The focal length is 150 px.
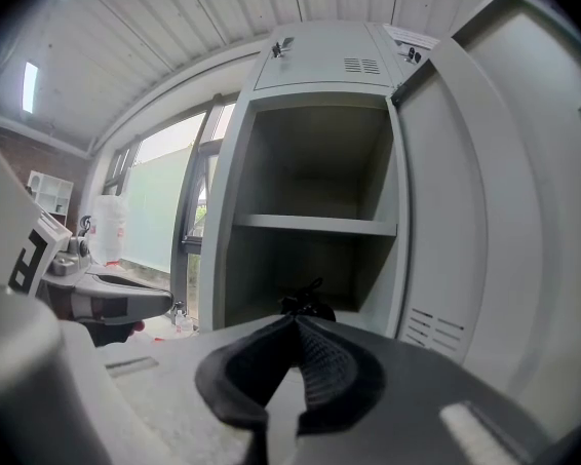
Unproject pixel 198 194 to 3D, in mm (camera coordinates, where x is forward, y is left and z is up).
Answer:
(1226, 793, 333)

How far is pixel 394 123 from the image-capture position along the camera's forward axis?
0.584 feet

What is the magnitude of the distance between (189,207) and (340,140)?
1252 mm

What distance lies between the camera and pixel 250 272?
13.99 inches

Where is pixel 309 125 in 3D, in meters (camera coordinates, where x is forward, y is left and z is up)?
(0.297, -0.039, 0.230)

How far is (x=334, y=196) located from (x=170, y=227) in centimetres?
127.5

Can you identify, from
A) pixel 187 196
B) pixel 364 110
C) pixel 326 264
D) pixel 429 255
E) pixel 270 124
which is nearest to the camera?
pixel 429 255

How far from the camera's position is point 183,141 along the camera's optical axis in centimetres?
127.6

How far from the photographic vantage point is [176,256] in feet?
3.478

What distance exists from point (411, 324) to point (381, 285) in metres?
0.116

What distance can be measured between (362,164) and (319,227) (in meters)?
0.333

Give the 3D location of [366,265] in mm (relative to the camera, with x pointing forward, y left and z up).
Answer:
(358, -191, -81)

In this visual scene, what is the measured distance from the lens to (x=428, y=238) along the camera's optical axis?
0.444 ft

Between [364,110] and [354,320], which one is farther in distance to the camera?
[354,320]

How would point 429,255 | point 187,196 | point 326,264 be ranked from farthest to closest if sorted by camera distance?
point 187,196 > point 326,264 > point 429,255

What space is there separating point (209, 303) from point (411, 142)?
0.368 metres

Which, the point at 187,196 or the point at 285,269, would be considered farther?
the point at 187,196

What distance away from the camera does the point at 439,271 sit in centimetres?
11.4

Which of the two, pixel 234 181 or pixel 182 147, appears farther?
pixel 182 147

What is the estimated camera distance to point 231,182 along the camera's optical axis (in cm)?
23.1

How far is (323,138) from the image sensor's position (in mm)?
337

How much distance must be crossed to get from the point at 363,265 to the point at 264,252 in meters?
0.278

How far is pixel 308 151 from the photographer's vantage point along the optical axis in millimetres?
404
